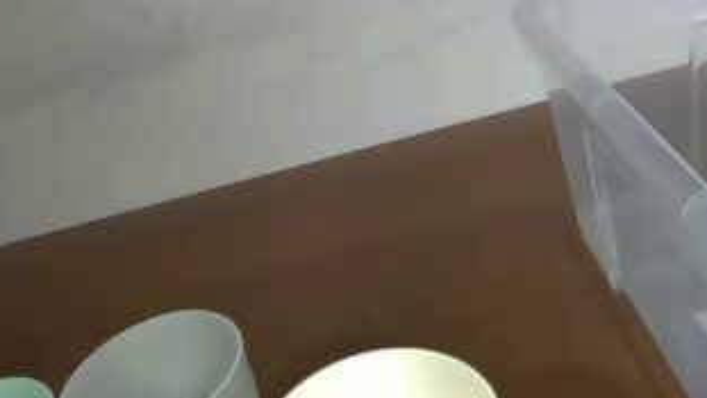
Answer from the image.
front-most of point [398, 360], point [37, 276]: point [398, 360]
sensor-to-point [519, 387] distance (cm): 34.3
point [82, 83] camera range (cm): 61.3
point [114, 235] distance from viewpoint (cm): 62.1
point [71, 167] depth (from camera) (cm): 64.4
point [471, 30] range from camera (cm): 59.7
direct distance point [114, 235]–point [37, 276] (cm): 7.0
